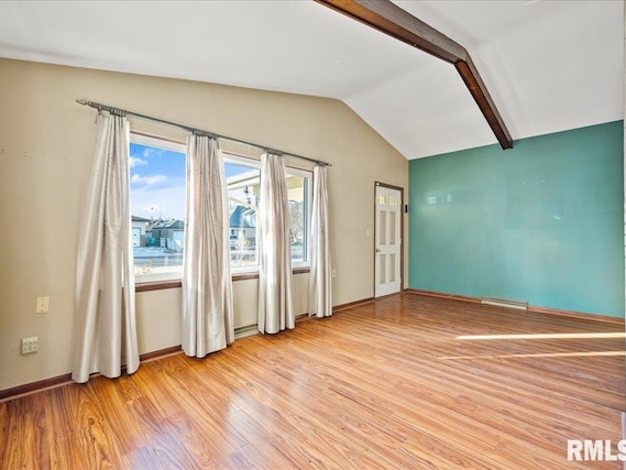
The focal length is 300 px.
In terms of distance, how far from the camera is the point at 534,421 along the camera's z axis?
1.87 meters

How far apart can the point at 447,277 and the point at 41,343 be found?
552 cm

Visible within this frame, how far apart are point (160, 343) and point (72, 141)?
72.1 inches

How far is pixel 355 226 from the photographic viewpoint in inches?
187

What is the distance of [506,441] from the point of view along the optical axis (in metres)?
1.68

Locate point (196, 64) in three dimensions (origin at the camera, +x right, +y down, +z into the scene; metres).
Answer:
(-0.98, -1.43, 2.47)

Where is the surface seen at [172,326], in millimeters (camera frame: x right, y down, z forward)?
(-1332, 862, 2764)

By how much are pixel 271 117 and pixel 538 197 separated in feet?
13.5

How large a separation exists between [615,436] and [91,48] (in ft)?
13.3

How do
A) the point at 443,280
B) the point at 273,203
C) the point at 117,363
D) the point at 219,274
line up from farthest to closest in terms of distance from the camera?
1. the point at 443,280
2. the point at 273,203
3. the point at 219,274
4. the point at 117,363

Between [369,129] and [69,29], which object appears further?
[369,129]

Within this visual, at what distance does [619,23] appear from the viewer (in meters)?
2.73

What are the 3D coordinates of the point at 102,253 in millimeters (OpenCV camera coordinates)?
(-1641, 146, 2269)

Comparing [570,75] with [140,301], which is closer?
[140,301]

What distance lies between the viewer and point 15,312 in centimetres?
202

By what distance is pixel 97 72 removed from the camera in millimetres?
2339

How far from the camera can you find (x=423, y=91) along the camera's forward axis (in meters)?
4.00

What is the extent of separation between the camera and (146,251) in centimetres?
275

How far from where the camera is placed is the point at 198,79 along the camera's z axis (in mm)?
2836

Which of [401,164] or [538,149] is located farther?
[401,164]

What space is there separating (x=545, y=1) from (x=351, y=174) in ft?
8.92

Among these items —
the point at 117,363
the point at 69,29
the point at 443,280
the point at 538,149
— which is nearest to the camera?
the point at 69,29

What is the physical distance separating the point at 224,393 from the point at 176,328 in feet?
3.22
